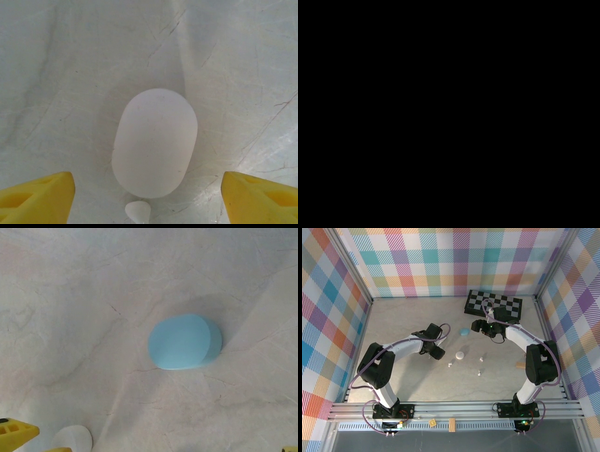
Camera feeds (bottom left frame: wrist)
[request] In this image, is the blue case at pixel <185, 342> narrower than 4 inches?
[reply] yes
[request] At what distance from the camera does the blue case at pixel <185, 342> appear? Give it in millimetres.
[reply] Somewhere near 189 millimetres.
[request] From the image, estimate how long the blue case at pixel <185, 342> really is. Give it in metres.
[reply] 0.062 metres end to end.
